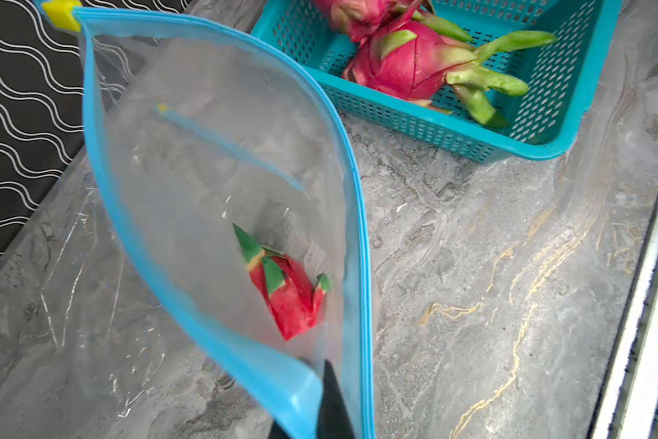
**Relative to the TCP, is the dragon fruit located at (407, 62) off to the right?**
yes

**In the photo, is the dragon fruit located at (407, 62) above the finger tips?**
yes

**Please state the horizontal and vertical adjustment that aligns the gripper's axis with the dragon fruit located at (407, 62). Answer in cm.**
right: 9.7 cm, up: 5.5 cm

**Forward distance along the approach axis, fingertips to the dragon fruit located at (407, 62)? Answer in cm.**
about 30.6 cm

